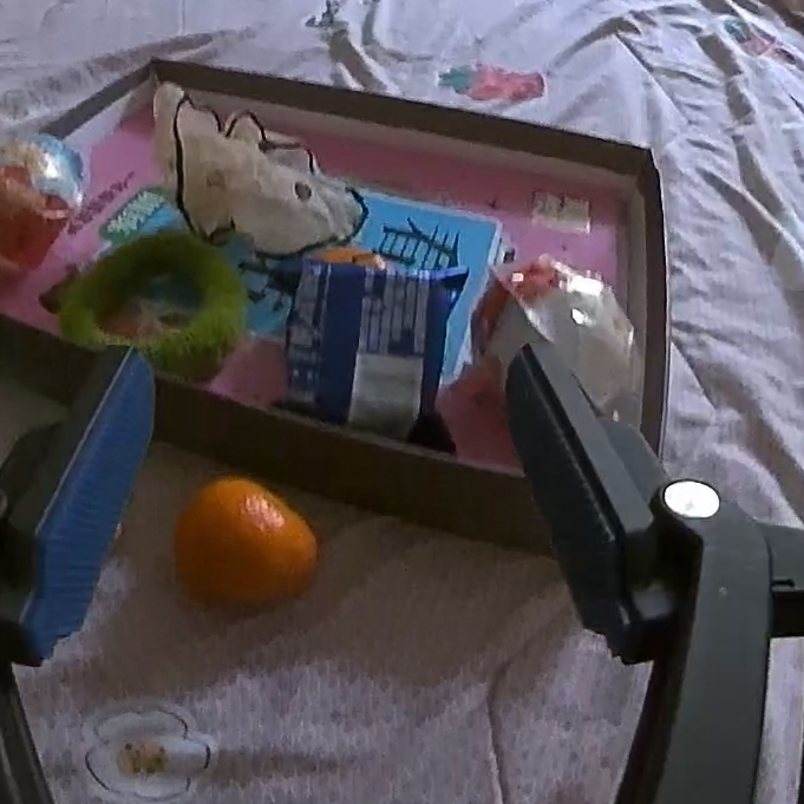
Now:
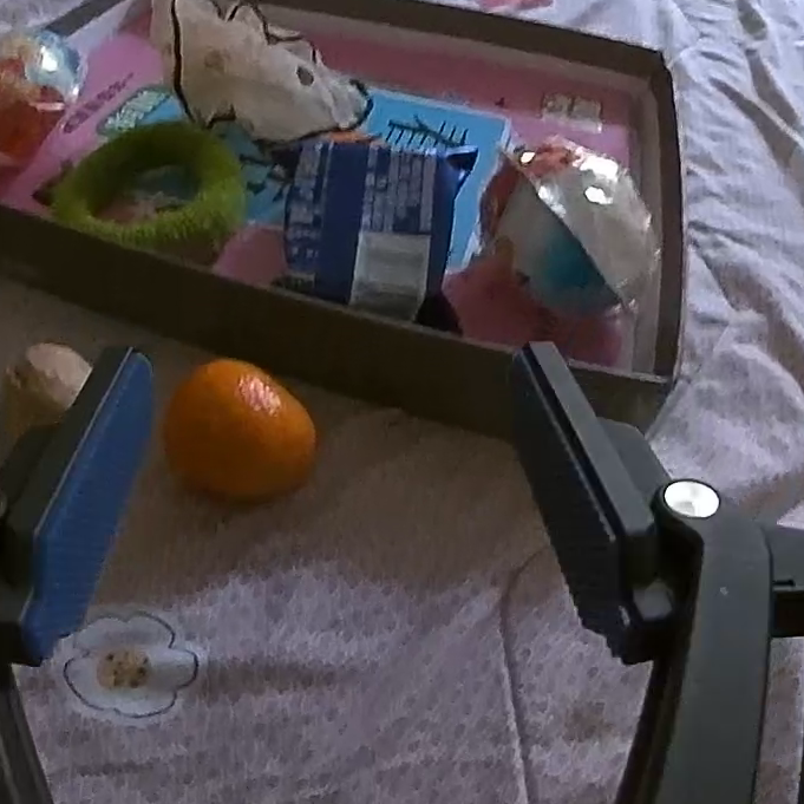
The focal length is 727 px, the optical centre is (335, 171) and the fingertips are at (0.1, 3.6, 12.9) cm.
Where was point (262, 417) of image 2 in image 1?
[266, 534]
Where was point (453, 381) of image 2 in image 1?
[445, 495]
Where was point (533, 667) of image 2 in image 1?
[519, 753]
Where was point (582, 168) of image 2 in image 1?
[568, 289]
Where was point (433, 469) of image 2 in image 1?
[426, 573]
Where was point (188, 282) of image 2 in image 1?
[193, 400]
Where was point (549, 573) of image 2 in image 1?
[535, 661]
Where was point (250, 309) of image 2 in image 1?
[253, 428]
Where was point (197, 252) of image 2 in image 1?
[201, 369]
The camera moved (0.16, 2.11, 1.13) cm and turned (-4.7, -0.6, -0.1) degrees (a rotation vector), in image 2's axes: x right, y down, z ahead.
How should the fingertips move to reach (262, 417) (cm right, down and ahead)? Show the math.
Same point in image 1: (266, 534)
Lens distortion: too large to triangulate
Estimated depth ~ 17.2 cm
Right of the camera ~ -1.8 cm
Down from the camera ~ 6.1 cm
From the fingertips = (right, down, depth) - fingertips = (-1.8, 6.1, 17.2) - (0.1, 3.6, 12.9) = (-1.9, 2.5, 4.3) cm
Would closing now pinch that exact spot? no
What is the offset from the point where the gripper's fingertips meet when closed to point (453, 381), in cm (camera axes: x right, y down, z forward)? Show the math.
Same point in image 1: (445, 495)
Lens distortion: too large to triangulate
Estimated depth ~ 19.5 cm
Right of the camera ~ 3.3 cm
Down from the camera ~ 5.9 cm
From the fingertips = (right, down, depth) - fingertips = (3.3, 5.9, 19.5) - (0.1, 3.6, 12.9) = (3.2, 2.3, 6.6) cm
Would closing now pinch that exact spot? no
